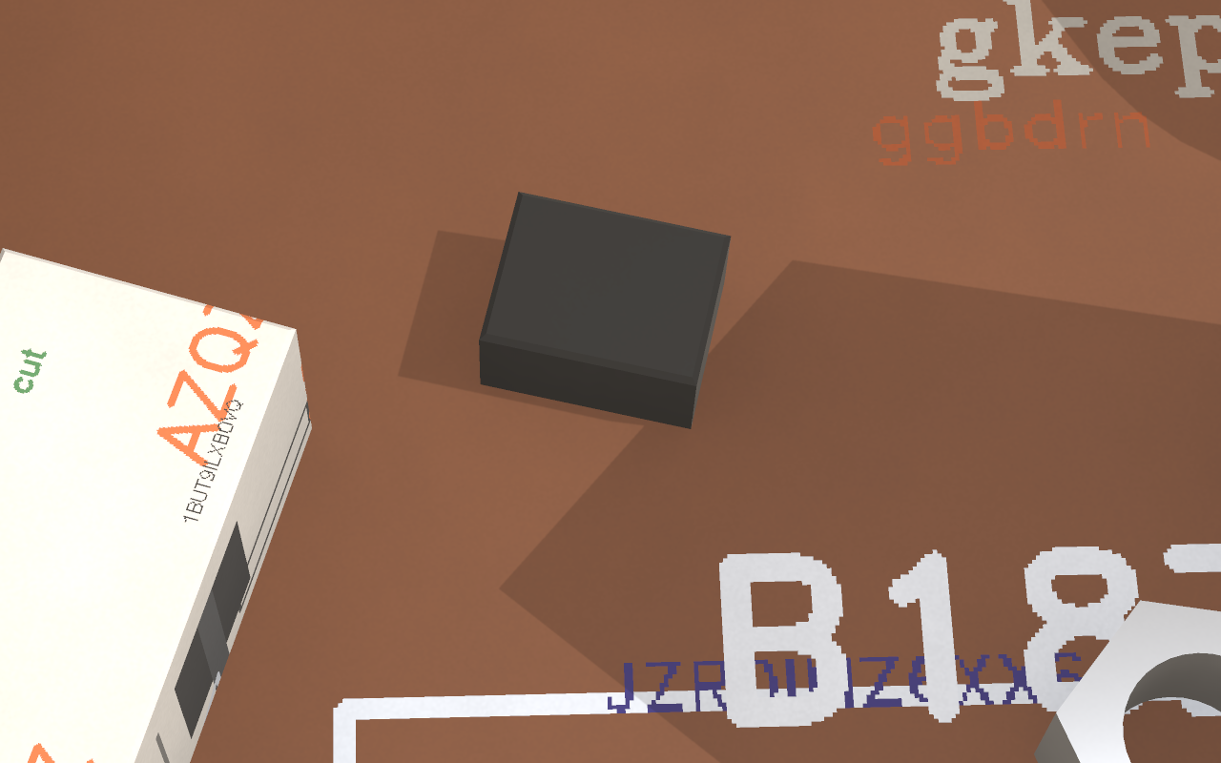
Operator: Report the depth value at the block located at column 603, row 310. No need to be exact.
Robot: Roughly 45 centimeters.
Operator: What's the z-distance of pixel column 707, row 257 from the camera? No need to be exact.
Robot: Roughly 46 centimeters.
Operator: Pixel column 141, row 719 is how far from the camera? No need to be exact.
Robot: Roughly 40 centimeters.
